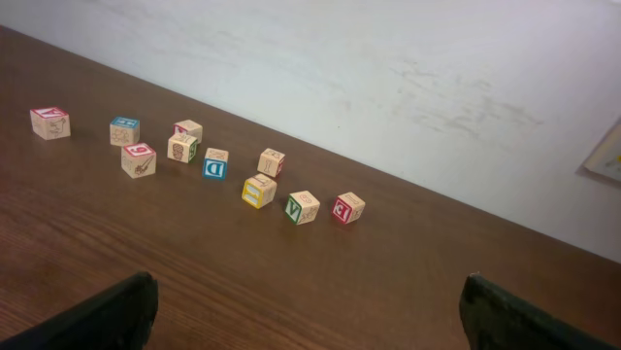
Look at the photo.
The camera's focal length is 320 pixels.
**Question:** To push the cube located at (139, 156) out of the shot without it ever being centred, should the camera turn right or left? Format: JSON
**Answer:** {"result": "right"}

**Question:** Someone behind the camera is looking at the cube located at (139, 156). Which way should they turn their head to see the light-wood block located at (347, 208), right or left? Format: JSON
**Answer:** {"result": "right"}

